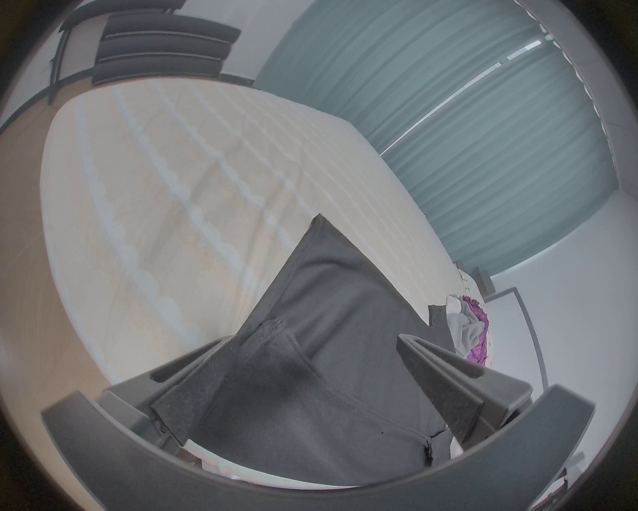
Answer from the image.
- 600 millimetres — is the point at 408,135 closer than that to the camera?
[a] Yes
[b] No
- [b]
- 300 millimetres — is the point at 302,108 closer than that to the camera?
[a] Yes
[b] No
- [b]
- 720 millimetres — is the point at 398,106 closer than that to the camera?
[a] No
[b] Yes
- [a]
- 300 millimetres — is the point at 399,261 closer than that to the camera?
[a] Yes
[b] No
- [b]
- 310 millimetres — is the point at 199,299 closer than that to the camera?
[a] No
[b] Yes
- [b]
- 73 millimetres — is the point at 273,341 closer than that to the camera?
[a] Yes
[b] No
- [b]
